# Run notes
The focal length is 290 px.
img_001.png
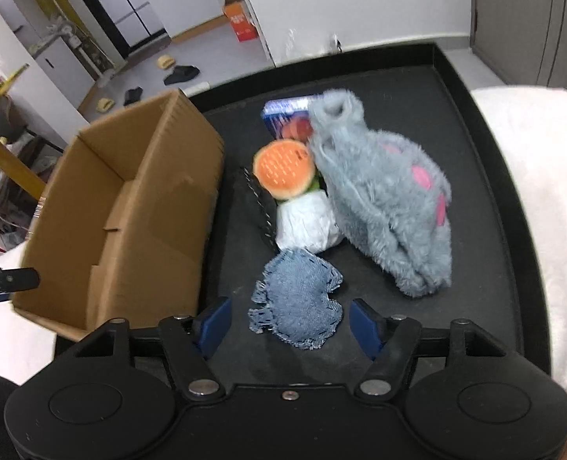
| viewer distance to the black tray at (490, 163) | 0.174 metres |
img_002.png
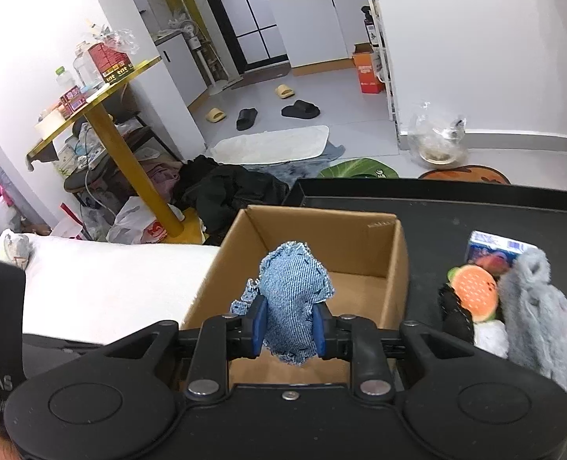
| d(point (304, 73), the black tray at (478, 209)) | 2.154 metres |
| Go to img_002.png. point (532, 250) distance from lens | 0.175 metres |
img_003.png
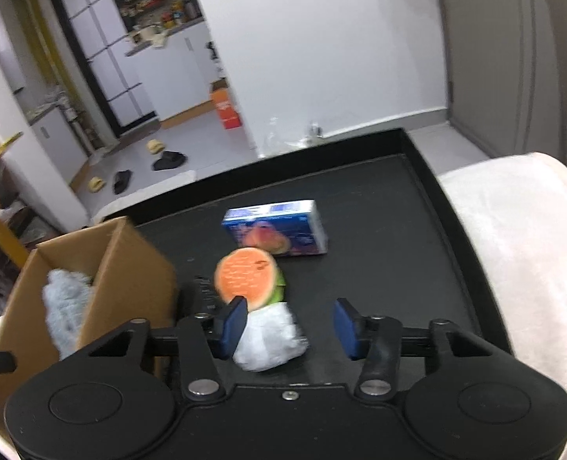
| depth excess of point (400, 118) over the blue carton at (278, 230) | 0.890 metres |
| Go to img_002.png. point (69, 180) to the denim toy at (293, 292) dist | 1.442 metres |
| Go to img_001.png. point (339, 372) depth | 0.161 metres |
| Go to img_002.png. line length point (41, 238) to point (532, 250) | 1.075 metres |
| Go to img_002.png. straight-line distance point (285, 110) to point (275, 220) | 1.488 metres |
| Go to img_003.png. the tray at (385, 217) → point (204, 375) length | 0.212 metres |
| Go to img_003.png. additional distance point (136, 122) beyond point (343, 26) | 1.662 metres |
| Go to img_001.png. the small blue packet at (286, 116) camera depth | 0.210 metres |
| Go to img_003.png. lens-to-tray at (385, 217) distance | 0.240 metres |
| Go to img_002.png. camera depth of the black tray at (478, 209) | 0.286 metres |
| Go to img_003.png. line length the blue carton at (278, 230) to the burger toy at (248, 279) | 0.043 metres |
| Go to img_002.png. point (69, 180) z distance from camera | 1.106 metres |
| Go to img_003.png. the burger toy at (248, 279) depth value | 0.206 metres |
